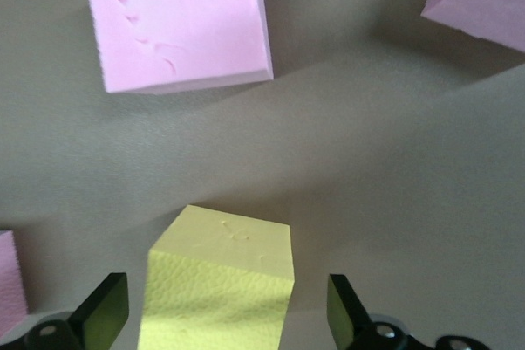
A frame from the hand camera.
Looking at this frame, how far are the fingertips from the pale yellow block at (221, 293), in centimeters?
3.1 centimeters
